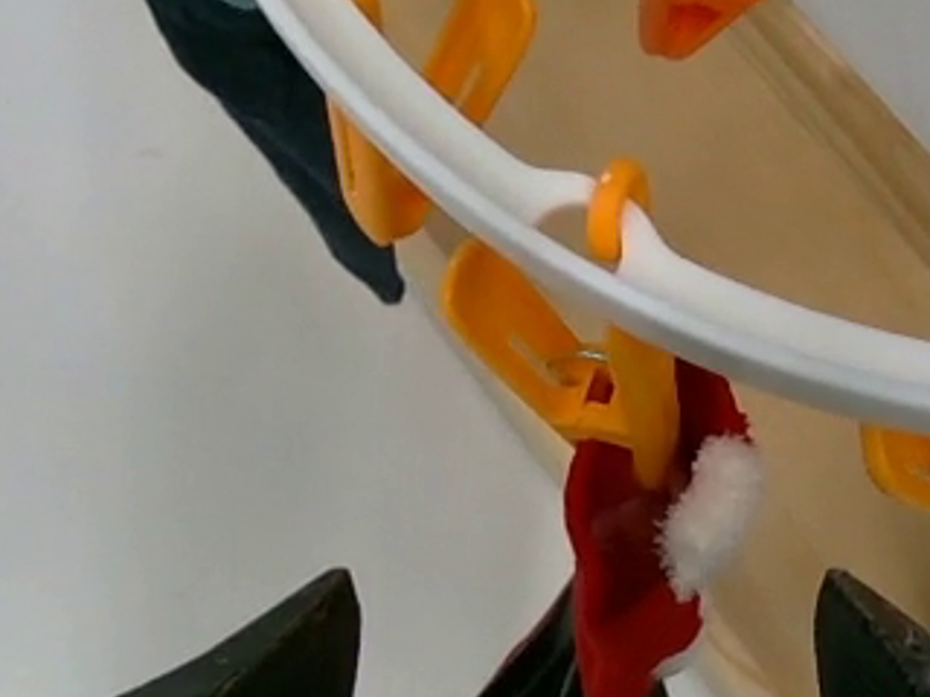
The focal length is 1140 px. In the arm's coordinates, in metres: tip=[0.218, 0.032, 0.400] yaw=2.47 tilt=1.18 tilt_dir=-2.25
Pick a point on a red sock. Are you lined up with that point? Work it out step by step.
Red sock: pixel (637, 567)
Spot straight below the gripper: (571, 679)
Gap right in the image ≈ 0.010 m
Gap up in the image ≈ 0.010 m
Image right, in the arm's axes = (cos(yaw), sin(yaw)) = (cos(2.47), sin(2.47)) = (-0.783, 0.622)
Image up, in the arm's axes = (-sin(yaw), cos(yaw)) = (-0.622, -0.783)
Move = gap right · image right + gap up · image up = 0.010 · (-0.783, 0.622) + 0.010 · (-0.622, -0.783) = (-0.014, -0.002) m
New position = tip + move = (0.218, 0.032) + (-0.014, -0.002) = (0.204, 0.030) m
Length of the move = √((-0.014)² + (-0.002)²) = 0.014 m
Lined up (within 0.02 m)? 0.014 < 0.02, so yes
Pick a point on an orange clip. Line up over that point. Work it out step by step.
Orange clip: pixel (640, 408)
Spot straight below the gripper: (571, 679)
Gap right in the image ≈ 0.008 m
Gap up in the image ≈ 0.028 m
Image right, in the arm's axes = (cos(yaw), sin(yaw)) = (cos(2.47), sin(2.47)) = (-0.783, 0.622)
Image up, in the arm's axes = (-sin(yaw), cos(yaw)) = (-0.622, -0.783)
Move = gap right · image right + gap up · image up = 0.008 · (-0.783, 0.622) + 0.028 · (-0.622, -0.783) = (-0.024, -0.017) m
New position = tip + move = (0.218, 0.032) + (-0.024, -0.017) = (0.194, 0.015) m
Length of the move = √((-0.024)² + (-0.017)²) = 0.029 m
Lined up to begin with (within 0.02 m)? 0.029 ≥ 0.02, so no
